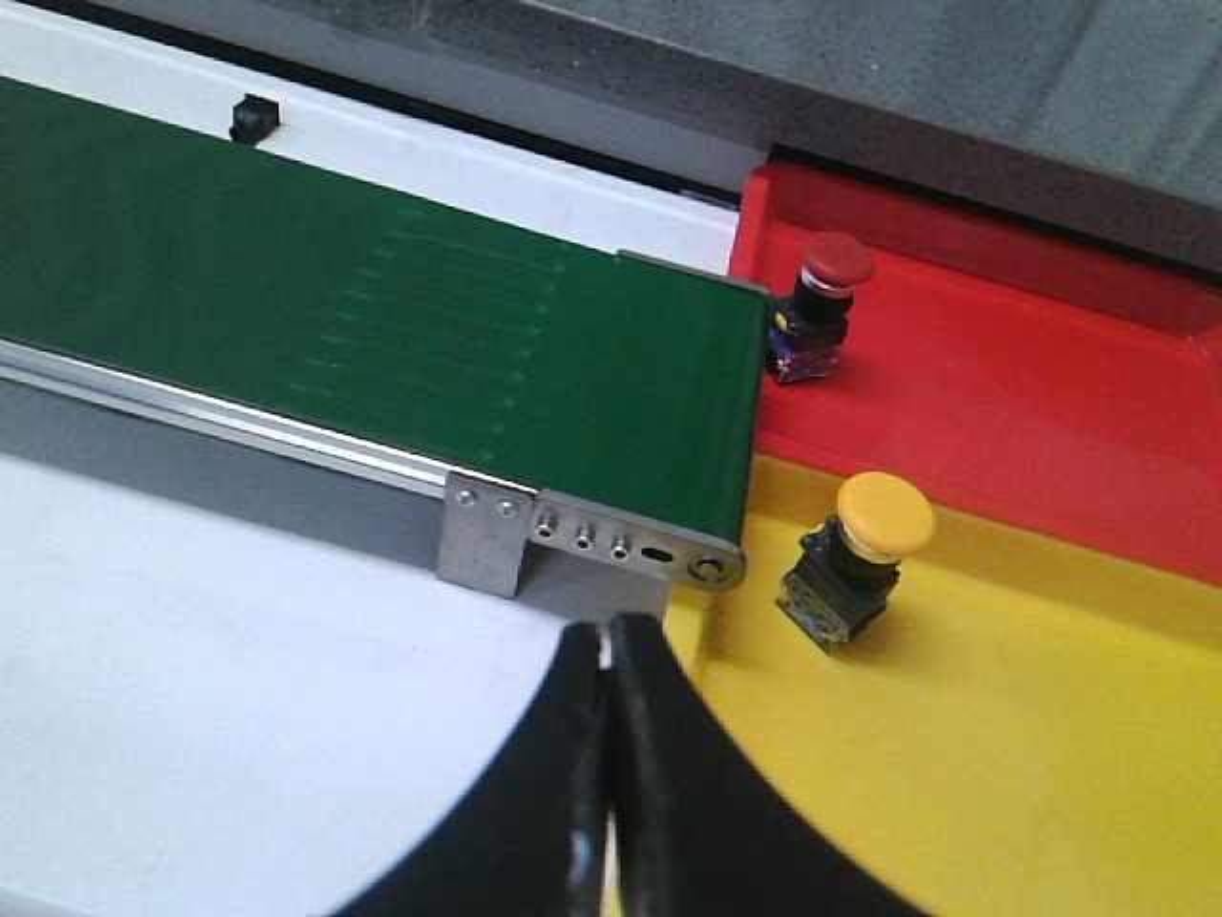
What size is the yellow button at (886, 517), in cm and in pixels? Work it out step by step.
True size ≈ 3.7 cm
Endpoints: (871, 472), (900, 559)
Size in the image = √((900 − 871)² + (559 − 472)²) = 92 px
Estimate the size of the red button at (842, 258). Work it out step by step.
True size ≈ 3.5 cm
Endpoints: (804, 258), (873, 258)
Size in the image = 873 − 804 = 69 px
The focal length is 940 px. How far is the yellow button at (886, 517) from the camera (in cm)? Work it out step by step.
Distance from the camera = focal length × true size / size in the image = 940 × 3.7 / 92 = 37.8 cm
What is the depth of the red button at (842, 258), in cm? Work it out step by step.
Distance from the camera = focal length × true size / size in the image = 940 × 3.5 / 69 = 47.7 cm
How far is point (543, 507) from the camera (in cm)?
34.3
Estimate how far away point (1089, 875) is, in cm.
35.4
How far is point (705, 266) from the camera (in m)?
0.57
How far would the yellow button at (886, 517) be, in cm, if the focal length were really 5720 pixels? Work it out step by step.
Distance from the camera = focal length × true size / size in the image = 5720 × 3.7 / 92 = 230.0 cm
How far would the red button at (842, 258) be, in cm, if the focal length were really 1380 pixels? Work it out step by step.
Distance from the camera = focal length × true size / size in the image = 1380 × 3.5 / 69 = 70.0 cm
